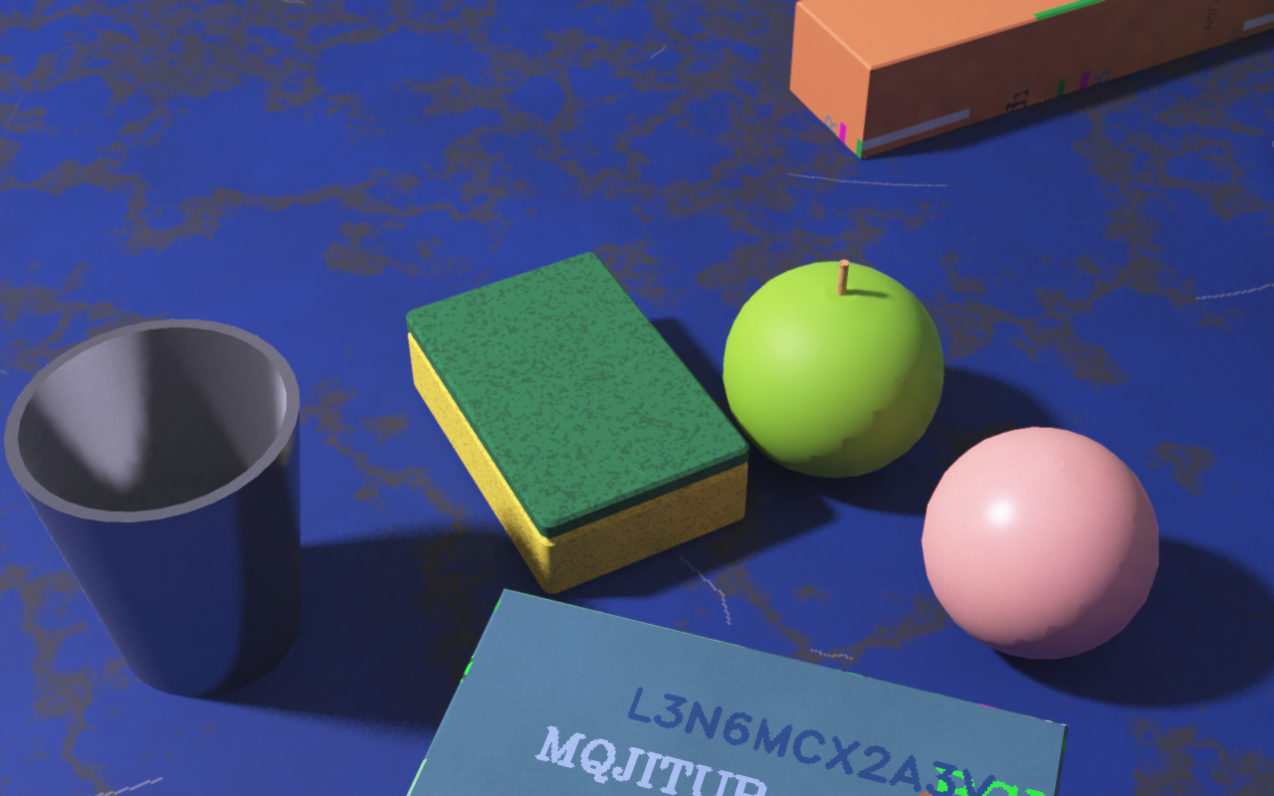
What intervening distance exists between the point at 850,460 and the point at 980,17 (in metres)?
0.20

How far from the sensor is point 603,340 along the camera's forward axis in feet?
1.56

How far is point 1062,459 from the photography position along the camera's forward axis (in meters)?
0.40

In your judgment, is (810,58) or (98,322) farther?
(810,58)

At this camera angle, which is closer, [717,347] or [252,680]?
[252,680]

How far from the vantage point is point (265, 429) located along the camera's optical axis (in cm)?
41.7

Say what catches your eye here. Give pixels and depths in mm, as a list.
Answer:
- cup (162, 447): 428 mm

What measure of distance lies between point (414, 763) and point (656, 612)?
0.243 ft

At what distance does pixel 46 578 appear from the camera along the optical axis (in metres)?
0.45

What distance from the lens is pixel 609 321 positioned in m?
0.48

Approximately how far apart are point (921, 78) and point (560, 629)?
0.987 feet

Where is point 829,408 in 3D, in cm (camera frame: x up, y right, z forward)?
(-0.3, 5.0, 44.1)

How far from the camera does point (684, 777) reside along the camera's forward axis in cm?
31.2

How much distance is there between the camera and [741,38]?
2.098ft

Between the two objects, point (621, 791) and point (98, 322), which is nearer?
point (621, 791)

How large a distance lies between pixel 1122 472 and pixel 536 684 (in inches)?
6.33

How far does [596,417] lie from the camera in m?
0.45

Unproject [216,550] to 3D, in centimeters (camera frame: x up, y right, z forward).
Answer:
(-3.4, -9.3, 38.1)
